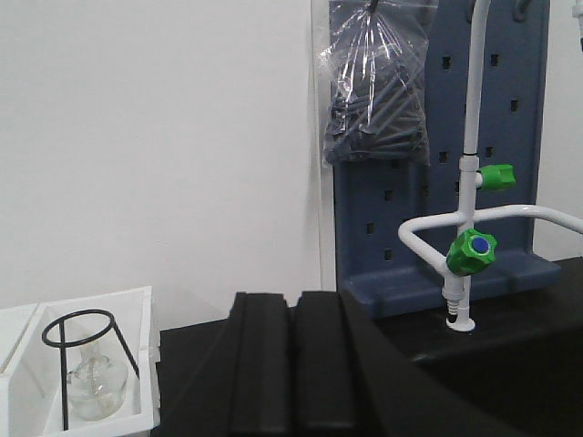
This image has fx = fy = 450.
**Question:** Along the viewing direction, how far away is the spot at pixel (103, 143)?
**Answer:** approx. 68.0 cm

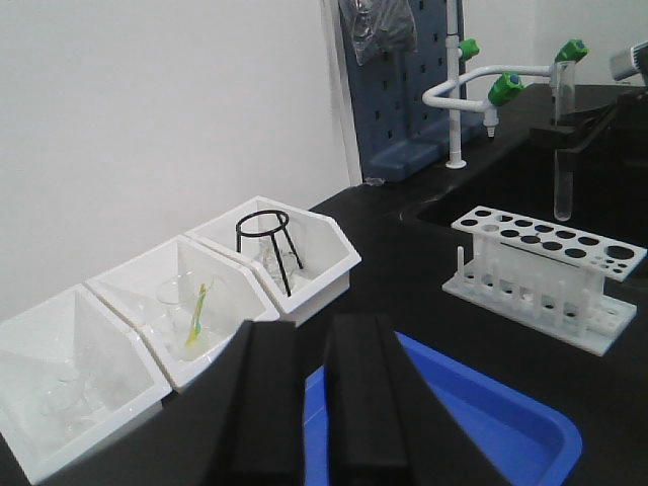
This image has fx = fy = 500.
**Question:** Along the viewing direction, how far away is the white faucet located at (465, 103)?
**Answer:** approx. 89.9 cm

